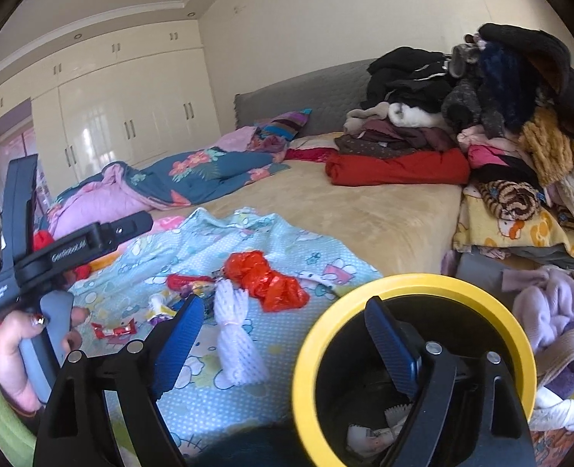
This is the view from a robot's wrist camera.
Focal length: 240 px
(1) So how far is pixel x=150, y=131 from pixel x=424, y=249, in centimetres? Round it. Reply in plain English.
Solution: The vector from pixel x=150, y=131 to pixel x=424, y=249 has a length of 298cm.
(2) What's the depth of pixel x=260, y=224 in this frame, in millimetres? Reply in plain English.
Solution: Pixel x=260, y=224 sits 586mm from the camera.
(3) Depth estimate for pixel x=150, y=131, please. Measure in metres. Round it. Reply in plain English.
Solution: From the viewpoint of this photo, pixel x=150, y=131 is 2.31m away.
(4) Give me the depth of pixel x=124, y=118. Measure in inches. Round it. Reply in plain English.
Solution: Pixel x=124, y=118 is at a depth of 80in.
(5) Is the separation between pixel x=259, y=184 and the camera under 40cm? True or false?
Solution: False
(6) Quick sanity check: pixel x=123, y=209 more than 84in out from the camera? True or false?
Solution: False
